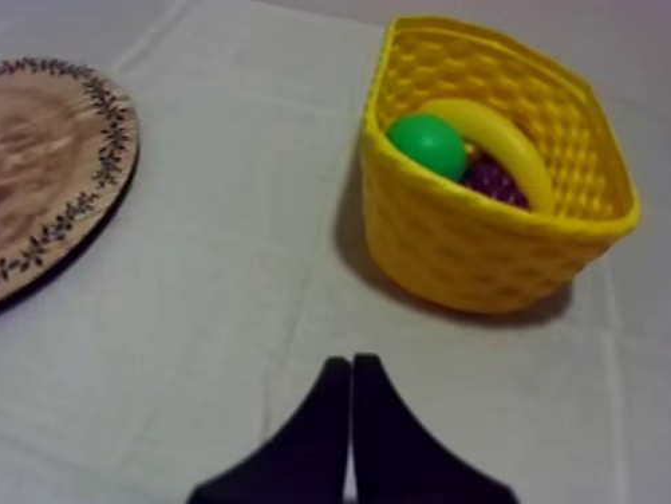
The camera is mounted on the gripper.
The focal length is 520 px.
How far off is the round green fruit at pixel <427, 146> from whoever took this picture? A rough figure will do. -> 33 cm
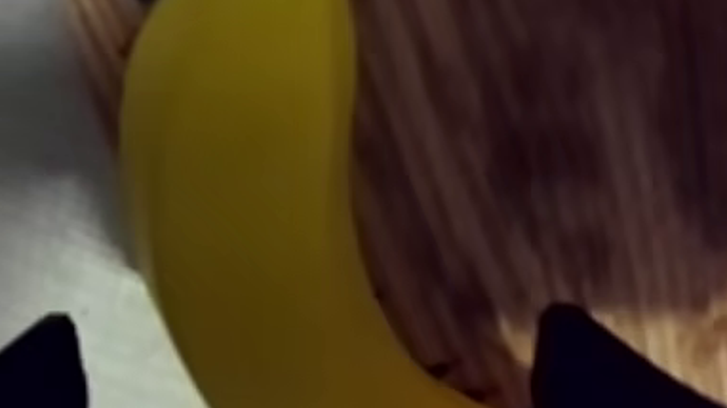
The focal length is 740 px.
How far off is the board at pixel <628, 58> from whoever took this picture? A rough figure will do. -> 12 cm
